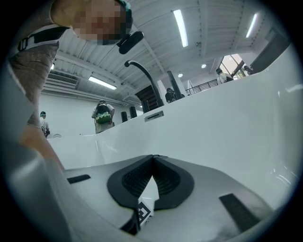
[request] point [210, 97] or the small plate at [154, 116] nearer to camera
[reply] The nearer one is point [210, 97].
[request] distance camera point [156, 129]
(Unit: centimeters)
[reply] Looks like 36.0 centimeters.
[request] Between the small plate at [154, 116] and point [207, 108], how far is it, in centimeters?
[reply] It's about 24.4 centimeters.
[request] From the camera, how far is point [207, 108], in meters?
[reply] Close to 0.251 meters.
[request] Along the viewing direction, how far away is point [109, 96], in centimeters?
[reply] The depth is 356.0 centimeters.
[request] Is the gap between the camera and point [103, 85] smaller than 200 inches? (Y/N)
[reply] Y.
